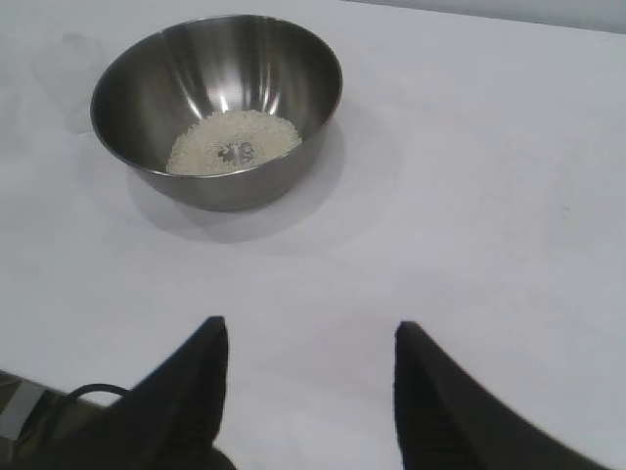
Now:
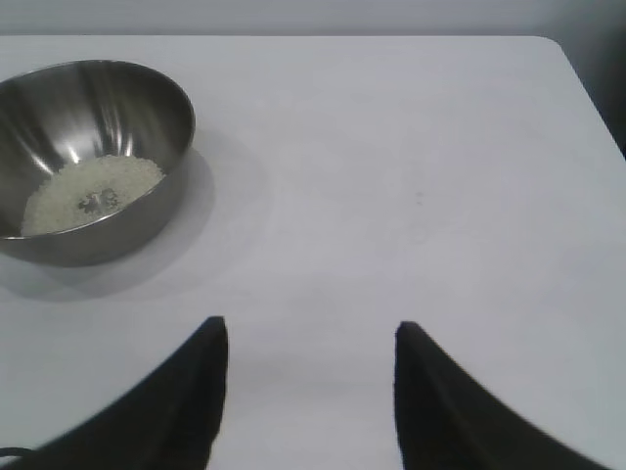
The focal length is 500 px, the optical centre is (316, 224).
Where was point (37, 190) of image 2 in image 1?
[186, 131]
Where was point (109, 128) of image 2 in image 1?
[259, 85]
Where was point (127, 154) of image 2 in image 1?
[271, 112]
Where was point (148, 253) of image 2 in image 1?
[271, 211]
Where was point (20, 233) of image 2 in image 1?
[164, 169]
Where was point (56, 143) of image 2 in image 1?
[209, 90]
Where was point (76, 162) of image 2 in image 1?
[224, 111]
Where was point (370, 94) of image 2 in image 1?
[530, 90]
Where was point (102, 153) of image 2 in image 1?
[248, 107]
